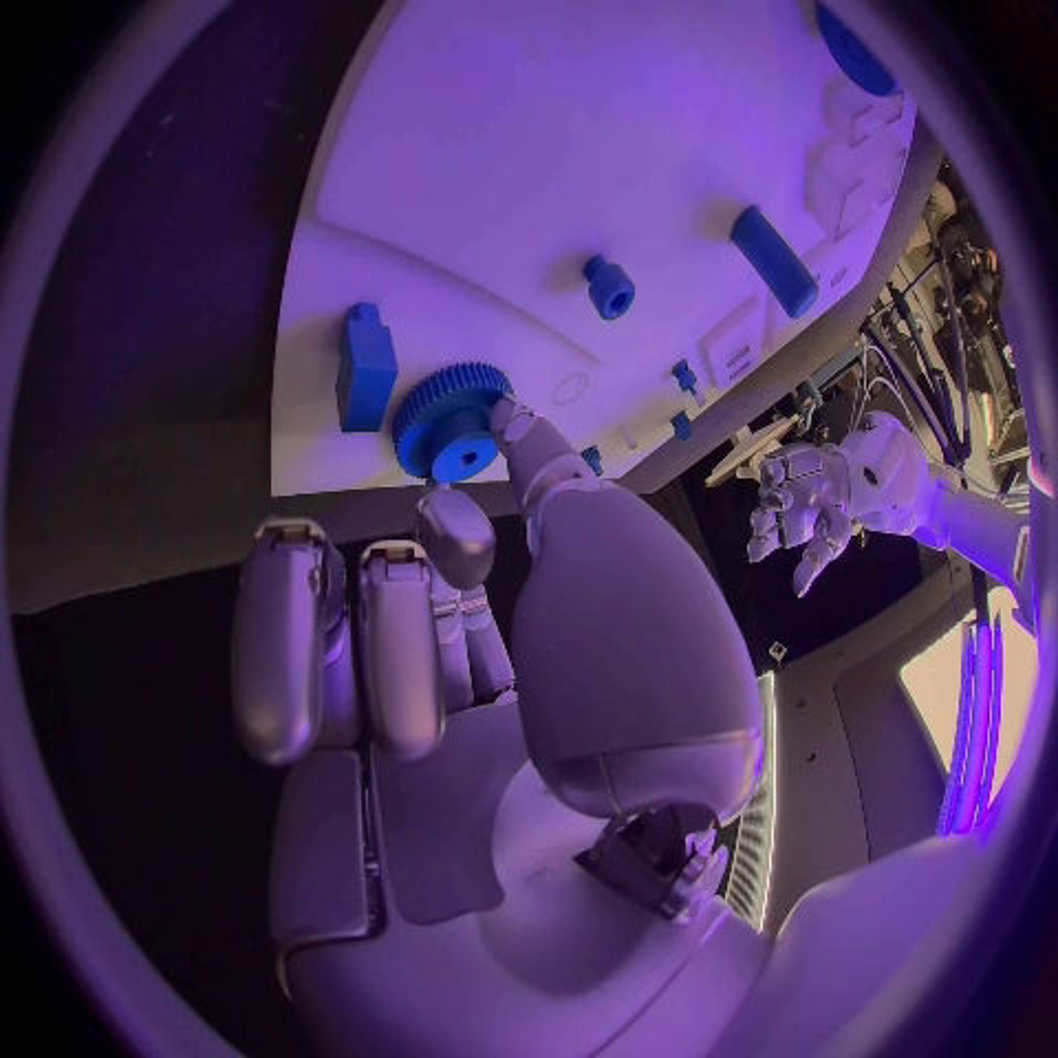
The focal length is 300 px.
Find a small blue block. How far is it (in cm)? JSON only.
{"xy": [369, 364], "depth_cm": 6.5}
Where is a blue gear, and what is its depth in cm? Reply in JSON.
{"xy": [450, 422], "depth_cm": 12.3}
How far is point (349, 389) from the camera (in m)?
0.07
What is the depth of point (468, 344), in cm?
10.4
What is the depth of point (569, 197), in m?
0.06
